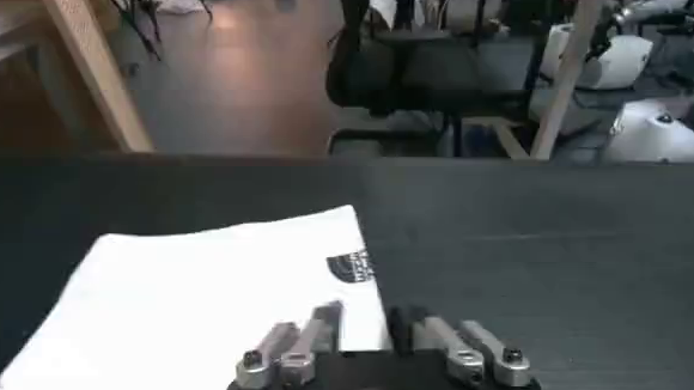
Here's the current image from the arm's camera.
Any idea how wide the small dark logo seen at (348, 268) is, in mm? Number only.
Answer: 24
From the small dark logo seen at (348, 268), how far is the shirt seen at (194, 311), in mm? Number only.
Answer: 92
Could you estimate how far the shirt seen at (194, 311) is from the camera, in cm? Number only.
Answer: 21.9
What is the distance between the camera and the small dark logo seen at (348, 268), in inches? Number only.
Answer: 9.4
